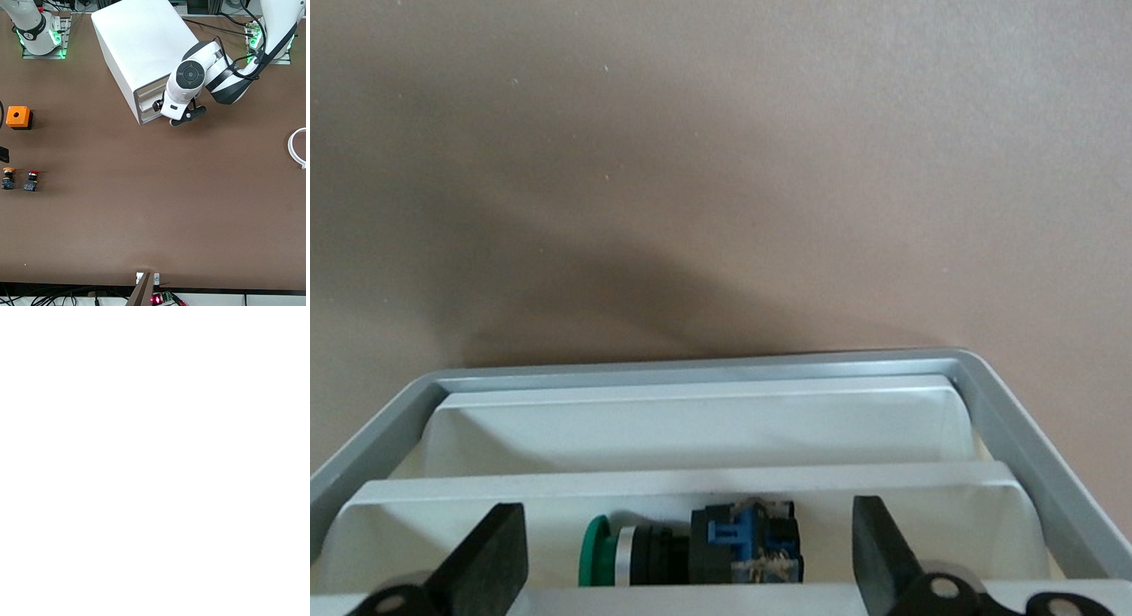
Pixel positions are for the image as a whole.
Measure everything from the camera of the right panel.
The distance between the lens and the point at (368,474) is 23 centimetres.
The distance between the lens and the green-capped button at (690,553) is 18 centimetres.
The distance between the lens and the drawer lips at (696,476) is 21 centimetres.
The distance between the lens and the point at (842,234) is 25 centimetres.
The distance between the lens and the point at (803,509) is 20 centimetres.
The distance between the lens and the point at (1018,303) is 26 centimetres.
The 3D distance between the drawer lips at (696,476) and the green-capped button at (690,553) comes to 3 centimetres.
